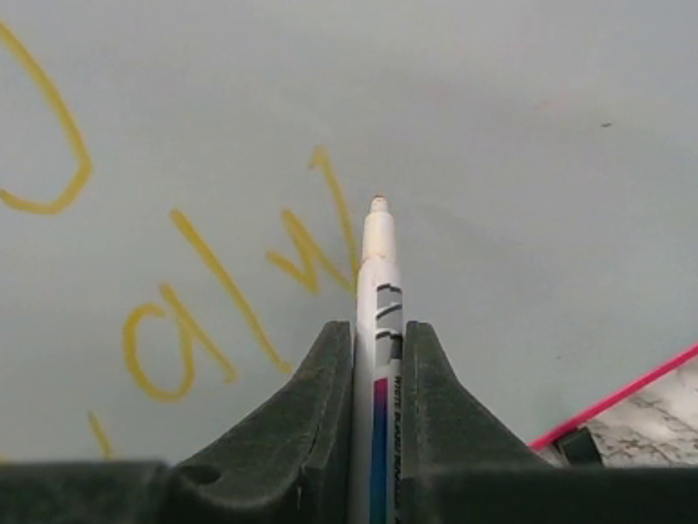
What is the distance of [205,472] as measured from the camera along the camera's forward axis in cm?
7.7

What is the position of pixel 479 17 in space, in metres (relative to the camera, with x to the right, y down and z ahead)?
(0.036, -0.067, 0.190)

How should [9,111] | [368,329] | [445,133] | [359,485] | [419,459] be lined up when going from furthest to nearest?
[445,133], [9,111], [368,329], [359,485], [419,459]

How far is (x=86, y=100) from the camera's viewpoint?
0.586 ft

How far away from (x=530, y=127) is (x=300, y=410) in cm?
14.3

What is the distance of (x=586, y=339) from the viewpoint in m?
0.266

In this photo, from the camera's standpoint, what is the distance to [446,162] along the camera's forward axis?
0.211m

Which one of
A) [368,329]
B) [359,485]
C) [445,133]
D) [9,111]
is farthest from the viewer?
[445,133]

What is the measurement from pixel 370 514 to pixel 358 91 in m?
0.122

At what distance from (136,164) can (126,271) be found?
3.3 centimetres

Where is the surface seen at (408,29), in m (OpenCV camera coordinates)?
(0.016, -0.062, 0.188)

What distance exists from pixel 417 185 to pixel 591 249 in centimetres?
7.3

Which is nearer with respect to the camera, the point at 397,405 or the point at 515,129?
the point at 397,405

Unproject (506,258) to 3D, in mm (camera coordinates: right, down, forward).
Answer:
(53, -1, 236)

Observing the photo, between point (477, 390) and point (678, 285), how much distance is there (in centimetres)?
8.8

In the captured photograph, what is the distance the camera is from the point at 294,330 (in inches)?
9.10

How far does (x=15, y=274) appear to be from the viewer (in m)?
0.198

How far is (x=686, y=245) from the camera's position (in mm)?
254

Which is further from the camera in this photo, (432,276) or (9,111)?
(432,276)

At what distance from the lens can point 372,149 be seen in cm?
20.3

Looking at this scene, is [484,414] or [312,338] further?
[312,338]

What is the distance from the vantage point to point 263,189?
0.664 feet

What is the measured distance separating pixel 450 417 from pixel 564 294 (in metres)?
0.169
